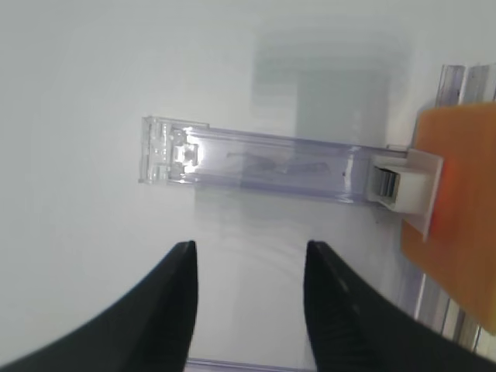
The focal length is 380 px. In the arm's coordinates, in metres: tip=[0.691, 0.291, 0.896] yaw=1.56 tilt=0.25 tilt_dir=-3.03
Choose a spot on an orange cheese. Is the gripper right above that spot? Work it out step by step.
Orange cheese: pixel (457, 201)
Where the gripper would land: (254, 193)
Error right in the image ~ 0.085 m
Error up in the image ~ 0.010 m (as if seen from straight overhead; perspective puts the point's pixel below the landing spot)
Image right, in the arm's axes = (cos(yaw), sin(yaw)) = (cos(1.56), sin(1.56)) = (0.011, 1.000)
Image up, in the arm's axes = (-sin(yaw), cos(yaw)) = (-1.000, 0.011)
Move = error right * image right + error up * image up = 0.085 * (0.011, 1.000) + 0.010 * (-1.000, 0.011) = (-0.009, 0.085) m
New position = tip + move = (0.691, 0.291) + (-0.009, 0.085) = (0.682, 0.376) m
Length of the move = sqrt((-0.009)**2 + 0.085**2) = 0.085 m
Lined up (within 0.02 m)? 0.085 >= 0.02, so no
